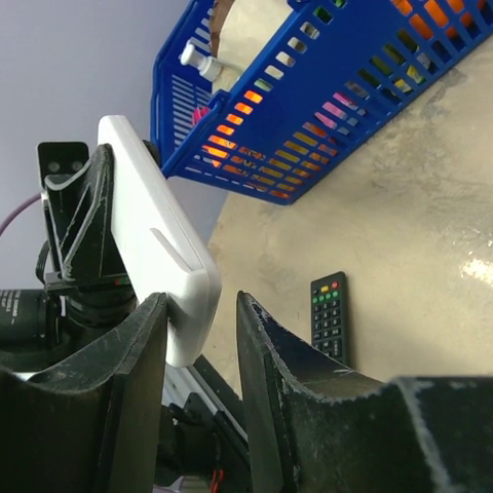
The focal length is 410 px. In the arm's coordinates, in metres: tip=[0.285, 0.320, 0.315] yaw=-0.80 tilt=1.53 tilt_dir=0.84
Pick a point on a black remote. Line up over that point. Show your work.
Black remote: at (331, 334)
Going straight down, the gripper lands at: (201, 301)
Gap right in the image ≈ -0.151 m (measured in the arm's xy plane; from this camera angle, the point appears right of the landing spot)
Gap up in the image ≈ 0.109 m (measured in the arm's xy plane; from this camera angle, the point appears below the landing spot)
Image right, in the arm's axes = (cos(yaw), sin(yaw)) = (cos(-0.80), sin(-0.80)) = (0.697, -0.717)
Image up, in the arm's axes = (-sin(yaw), cos(yaw)) = (0.717, 0.697)
Move = gap right * image right + gap up * image up = -0.151 * (0.697, -0.717) + 0.109 * (0.717, 0.697) = (-0.027, 0.184) m
Goal = tip + move = (0.285, 0.320) + (-0.027, 0.184) = (0.258, 0.504) m
Distance to move = sqrt((-0.027)^2 + 0.184^2) = 0.186 m
Lined up already (within 0.02 m)? 0.186 >= 0.02, so no
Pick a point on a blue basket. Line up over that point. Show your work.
Blue basket: at (346, 62)
Going straight down, the gripper lands at: (201, 301)
Gap right in the image ≈ 0.010 m
Gap up in the image ≈ 0.313 m
Image right, in the arm's axes = (cos(yaw), sin(yaw)) = (cos(-0.80), sin(-0.80)) = (0.697, -0.717)
Image up, in the arm's axes = (-sin(yaw), cos(yaw)) = (0.717, 0.697)
Move = gap right * image right + gap up * image up = 0.010 * (0.697, -0.717) + 0.313 * (0.717, 0.697) = (0.231, 0.211) m
Goal = tip + move = (0.285, 0.320) + (0.231, 0.211) = (0.516, 0.531) m
Distance to move = sqrt(0.231^2 + 0.211^2) = 0.313 m
Lined up already (within 0.02 m)? 0.313 >= 0.02, so no
